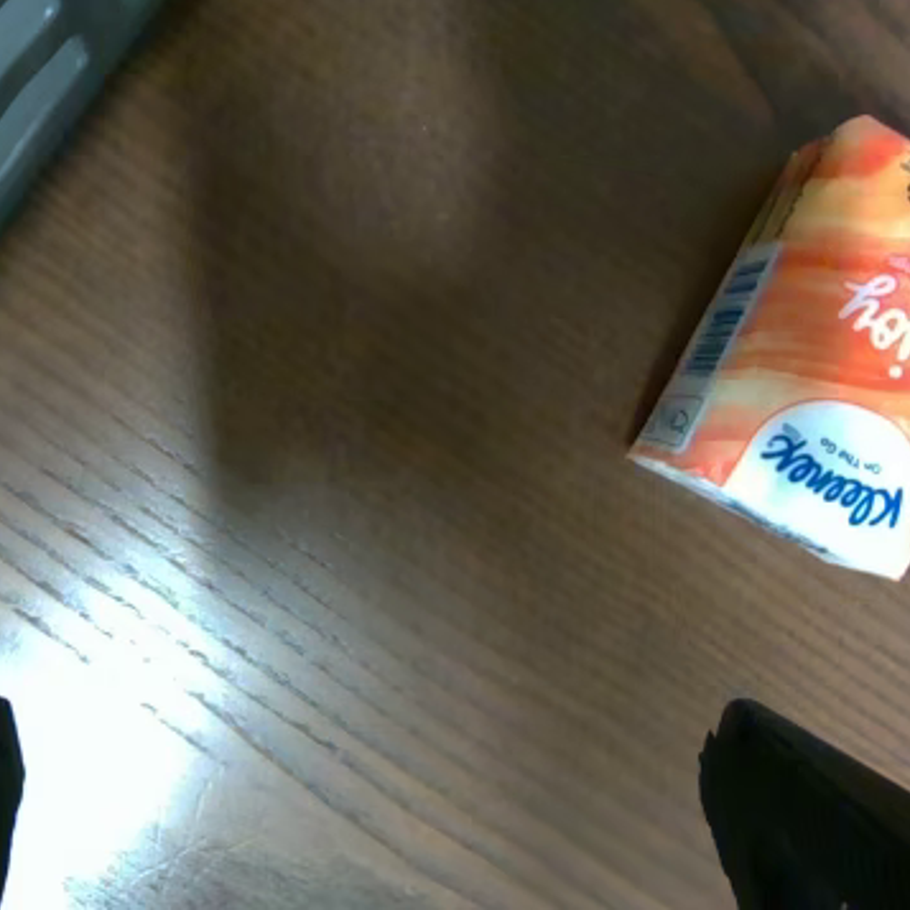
Q1. Calculate the end-effector-frame translation, excluding approach, that aligns the gripper with the orange packet at column 895, row 281.
A1. Right 10.2 centimetres, up 3.3 centimetres

Q2. Camera-to-orange packet at column 895, row 281 range?
A2. 15.3 centimetres

